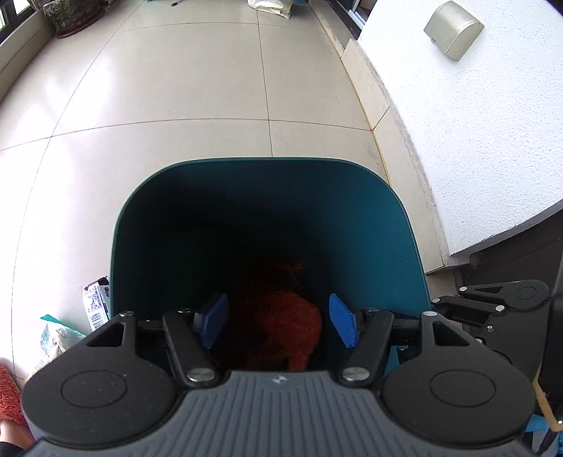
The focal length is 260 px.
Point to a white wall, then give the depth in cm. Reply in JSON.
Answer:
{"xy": [475, 122], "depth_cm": 32.4}

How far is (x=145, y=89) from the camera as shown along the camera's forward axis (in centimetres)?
54.2

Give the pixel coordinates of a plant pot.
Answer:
(70, 15)

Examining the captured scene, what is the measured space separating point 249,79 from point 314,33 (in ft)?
1.554

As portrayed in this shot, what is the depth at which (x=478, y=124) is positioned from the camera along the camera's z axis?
1.052ft

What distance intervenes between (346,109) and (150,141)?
1.648ft

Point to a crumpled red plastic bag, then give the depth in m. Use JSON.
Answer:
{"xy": [288, 326], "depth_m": 0.362}

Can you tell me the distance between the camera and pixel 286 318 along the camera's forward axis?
36.5 centimetres

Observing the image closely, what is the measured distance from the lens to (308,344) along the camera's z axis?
35.5 centimetres

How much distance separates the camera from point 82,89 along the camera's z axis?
511 mm

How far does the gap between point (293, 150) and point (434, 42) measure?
386 millimetres

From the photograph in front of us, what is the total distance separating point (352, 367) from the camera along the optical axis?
0.202ft

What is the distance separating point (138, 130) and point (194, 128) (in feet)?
0.441

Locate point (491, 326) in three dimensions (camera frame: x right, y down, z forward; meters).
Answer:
(0.130, 0.056, 0.118)

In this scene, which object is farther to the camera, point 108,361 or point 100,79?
point 100,79

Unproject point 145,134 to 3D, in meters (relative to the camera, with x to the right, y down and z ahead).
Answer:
(-0.303, -0.226, 0.495)

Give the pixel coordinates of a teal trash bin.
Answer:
(368, 210)

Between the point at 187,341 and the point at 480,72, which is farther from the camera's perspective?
the point at 480,72

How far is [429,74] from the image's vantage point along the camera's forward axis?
0.407 m

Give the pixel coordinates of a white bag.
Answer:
[271, 6]

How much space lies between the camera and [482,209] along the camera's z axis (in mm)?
337

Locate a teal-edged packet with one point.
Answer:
(57, 334)

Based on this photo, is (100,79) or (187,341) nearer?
(187,341)
